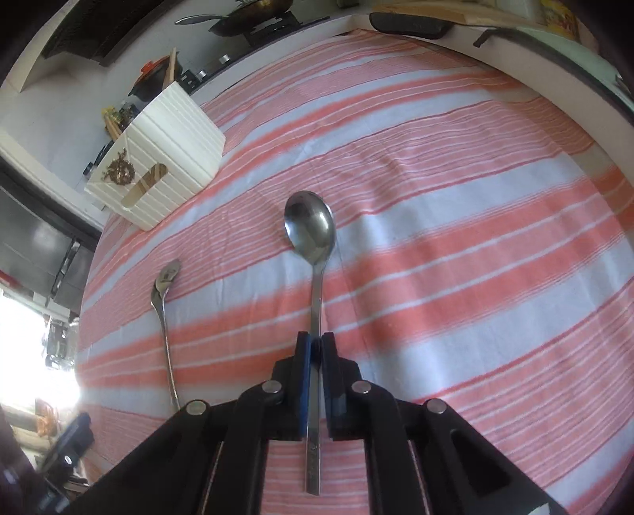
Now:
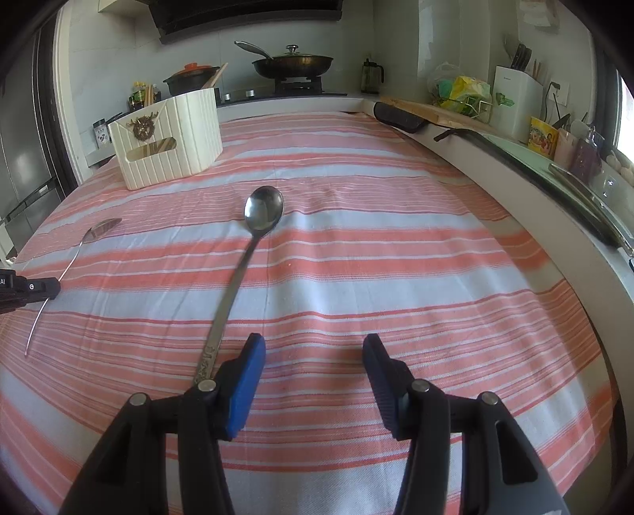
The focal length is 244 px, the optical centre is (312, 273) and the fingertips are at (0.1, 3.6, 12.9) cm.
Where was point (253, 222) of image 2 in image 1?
[304, 252]
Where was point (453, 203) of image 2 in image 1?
[538, 137]
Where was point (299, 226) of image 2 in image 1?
[378, 244]
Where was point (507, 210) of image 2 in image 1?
[588, 134]
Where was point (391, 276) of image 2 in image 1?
[515, 302]
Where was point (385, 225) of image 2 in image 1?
[485, 206]
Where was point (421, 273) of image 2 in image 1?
[545, 283]
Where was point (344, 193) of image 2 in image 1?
[411, 158]
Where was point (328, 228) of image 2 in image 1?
[418, 237]
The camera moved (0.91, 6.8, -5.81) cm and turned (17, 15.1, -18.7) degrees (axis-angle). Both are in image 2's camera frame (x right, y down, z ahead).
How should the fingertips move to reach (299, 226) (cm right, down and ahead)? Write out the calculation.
Same point in image 1: (378, 244)
Lens distortion: small
Without the rotation = (378, 244) rotated by (-17, -15.1, 18.7) degrees = (307, 328)
Shift in y = 328 - 226 = 102 px
Pixels from centre = 328 - 273 = 55 px
Depth = (focal length * move down - pixels from centre * move ahead) / shift = (244 * 6.8 - 55 * (-5.81)) / 102 = (1659.2 - (-319.55)) / 102 = 1978.75 / 102 = 19.4 cm
Right of the camera = (x - centre x) * depth / focal length = (299 - 312) * 19.4 / 244 = -1.0 cm
Down from the camera = (y - centre y) * depth / focal length = (226 - 273) * 19.4 / 244 = -3.7 cm
Offset = (right, down, depth) - fingertips = (-1.0, -3.7, 19.4) - (0.1, 3.6, 12.9) = (-1.1, -7.3, 6.5) cm
Between the fingers? no
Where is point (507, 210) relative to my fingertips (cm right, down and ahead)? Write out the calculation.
Same point in image 1: (588, 134)
Lens distortion: large, but it mostly cancels out here
Without the rotation = (588, 134) rotated by (-17, -15.1, 18.7) degrees = (474, 295)
Shift in y = 295 - 210 = 85 px
Pixels from centre = 295 - 273 = 22 px
Depth = (focal length * move down - pixels from centre * move ahead) / shift = (244 * 6.8 - 22 * (-5.81)) / 85 = (1659.2 - (-127.82)) / 85 = 1787.02 / 85 = 21.0 cm
Right of the camera: about 22.7 cm
Down from the camera: about -7.4 cm
Offset = (right, down, depth) - fingertips = (22.7, -7.4, 21.0) - (0.1, 3.6, 12.9) = (22.6, -11.0, 8.1) cm
Between the fingers? no
